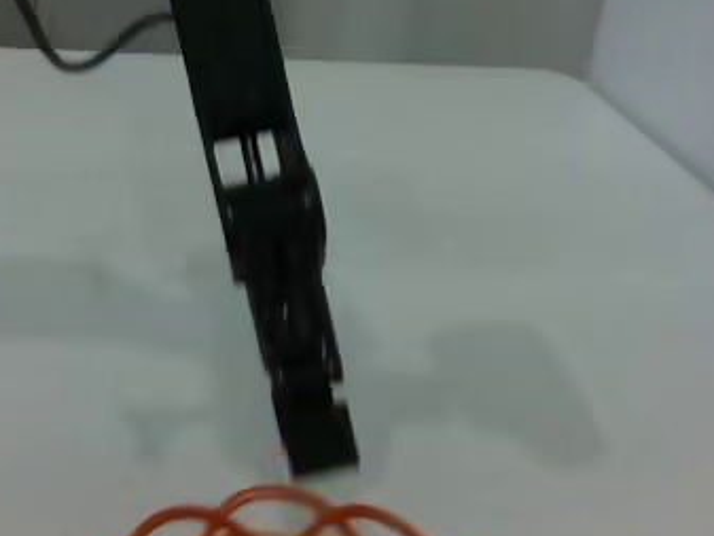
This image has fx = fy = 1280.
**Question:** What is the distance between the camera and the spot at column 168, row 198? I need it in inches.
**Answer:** About 24.2 inches.

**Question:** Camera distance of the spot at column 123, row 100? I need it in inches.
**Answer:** About 28.0 inches.

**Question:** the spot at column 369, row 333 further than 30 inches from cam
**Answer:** No.

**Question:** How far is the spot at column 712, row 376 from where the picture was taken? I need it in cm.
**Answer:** About 55.4 centimetres.

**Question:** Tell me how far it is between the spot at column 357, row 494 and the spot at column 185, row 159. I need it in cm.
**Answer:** About 26.9 centimetres.

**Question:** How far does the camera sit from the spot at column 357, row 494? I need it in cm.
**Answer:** About 44.1 centimetres.

